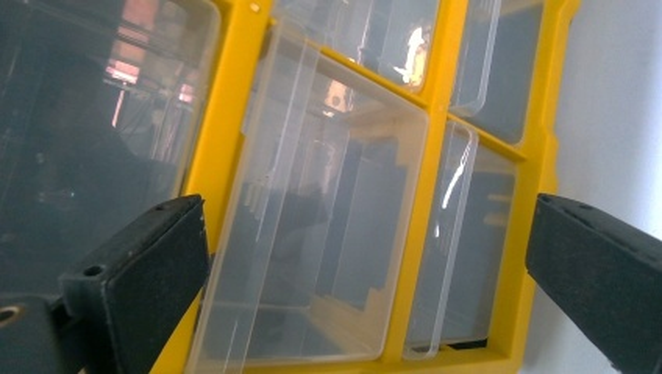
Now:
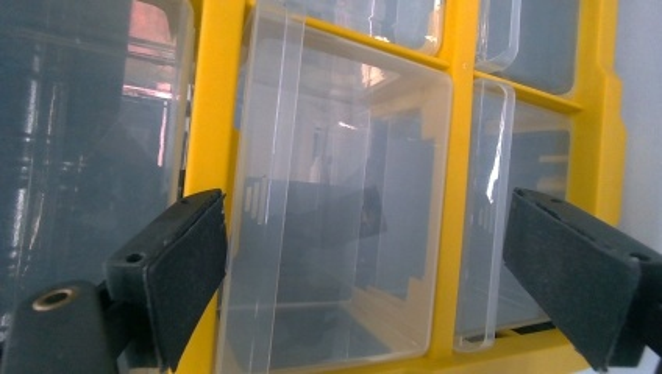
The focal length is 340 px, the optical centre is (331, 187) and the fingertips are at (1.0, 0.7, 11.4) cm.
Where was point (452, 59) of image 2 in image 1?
[431, 100]
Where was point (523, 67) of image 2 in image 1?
[486, 117]
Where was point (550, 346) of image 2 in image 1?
[480, 361]
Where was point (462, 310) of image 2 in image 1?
[413, 324]
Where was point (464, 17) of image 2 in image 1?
[445, 67]
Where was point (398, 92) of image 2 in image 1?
[378, 120]
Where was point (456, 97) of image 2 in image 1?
[430, 133]
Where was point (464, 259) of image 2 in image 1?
[420, 277]
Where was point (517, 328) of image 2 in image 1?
[453, 343]
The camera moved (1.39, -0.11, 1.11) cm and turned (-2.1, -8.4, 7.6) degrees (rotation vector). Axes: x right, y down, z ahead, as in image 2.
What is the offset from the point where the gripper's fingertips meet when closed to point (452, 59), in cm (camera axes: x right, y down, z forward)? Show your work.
In image 1: (431, 100)
Lens distortion: small
With the camera's turn undone = (431, 100) rotated by (2.1, 8.4, -7.6) degrees = (475, 65)
Parallax in x = 475 - 452 = 23 px
Pixels from centre = 475 - 331 = 144 px
Depth = (focal length · move right - pixels from centre · move ahead) / parallax = (340 · 1.39 - 144 · 1.11) / 23 = (472.6 - 159.84) / 23 = 312.76 / 23 = 13.6 cm
Right of the camera = (x - centre x) · depth / focal length = (452 - 331) · 13.6 / 340 = 4.8 cm
Down from the camera = (y - centre y) · depth / focal length = (59 - 187) · 13.6 / 340 = -5.1 cm
Offset = (right, down, depth) - fingertips = (4.8, -5.1, 13.6) - (1.0, 0.7, 11.4) = (3.8, -5.8, 2.2) cm
Between the fingers? no
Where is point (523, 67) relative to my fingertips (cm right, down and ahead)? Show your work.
In image 1: (486, 117)
Lens distortion: small, but the parallax is too slight for a reliable depth
Depth by eye ≈ 16.5 cm
Right of the camera = (x - centre x) · depth / focal length = (523 - 331) · 16.5 / 340 = 9.3 cm
Down from the camera = (y - centre y) · depth / focal length = (67 - 187) · 16.5 / 340 = -5.8 cm
Offset = (right, down, depth) - fingertips = (9.3, -5.8, 16.5) - (1.0, 0.7, 11.4) = (8.3, -6.5, 5.1) cm
Between the fingers? no
